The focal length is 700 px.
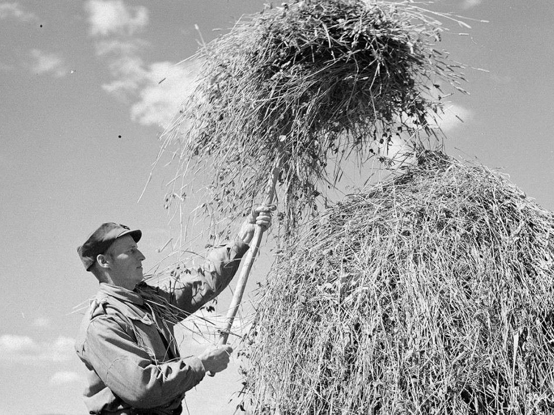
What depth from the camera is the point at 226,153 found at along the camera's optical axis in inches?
136

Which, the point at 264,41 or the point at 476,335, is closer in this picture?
the point at 476,335

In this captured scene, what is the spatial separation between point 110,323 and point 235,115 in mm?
1152

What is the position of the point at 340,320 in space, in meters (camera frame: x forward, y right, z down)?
(2.71, 0.24, 0.44)

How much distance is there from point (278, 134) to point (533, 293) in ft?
4.56

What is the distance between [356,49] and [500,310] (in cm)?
136

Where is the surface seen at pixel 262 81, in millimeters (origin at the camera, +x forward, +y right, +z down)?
(3327, -67, -598)

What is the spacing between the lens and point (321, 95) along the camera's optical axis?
330cm

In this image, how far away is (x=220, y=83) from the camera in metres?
3.44

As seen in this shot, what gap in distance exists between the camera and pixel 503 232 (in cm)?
280

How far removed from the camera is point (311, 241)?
3.01 m

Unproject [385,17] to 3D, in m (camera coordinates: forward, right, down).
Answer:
(3.24, 0.50, -0.88)

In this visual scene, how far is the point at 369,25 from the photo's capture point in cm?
319

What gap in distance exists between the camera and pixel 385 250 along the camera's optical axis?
2773 millimetres

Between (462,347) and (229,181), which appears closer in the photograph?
(462,347)

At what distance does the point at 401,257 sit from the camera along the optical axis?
9.02 ft

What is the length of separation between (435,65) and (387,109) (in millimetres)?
305

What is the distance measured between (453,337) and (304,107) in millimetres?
1327

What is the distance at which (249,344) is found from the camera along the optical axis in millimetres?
2948

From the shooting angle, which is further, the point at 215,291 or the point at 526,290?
the point at 215,291

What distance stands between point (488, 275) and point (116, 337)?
1.47m
